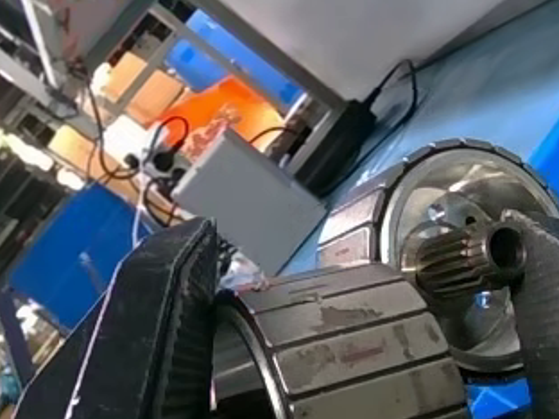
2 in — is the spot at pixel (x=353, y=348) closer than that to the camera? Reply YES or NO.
NO

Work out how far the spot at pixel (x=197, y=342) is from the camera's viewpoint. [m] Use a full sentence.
The camera is separated from the spot at pixel (x=197, y=342) by 0.085 m.

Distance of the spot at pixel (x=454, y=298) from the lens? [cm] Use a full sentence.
Looking through the camera, the spot at pixel (x=454, y=298) is about 10.7 cm away.

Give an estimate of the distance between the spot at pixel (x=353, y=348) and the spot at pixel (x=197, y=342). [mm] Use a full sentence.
The real-world distance between the spot at pixel (x=353, y=348) and the spot at pixel (x=197, y=342) is approximately 20 mm.

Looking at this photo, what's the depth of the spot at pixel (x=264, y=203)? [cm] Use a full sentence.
The range from the camera to the spot at pixel (x=264, y=203) is 91.6 cm.

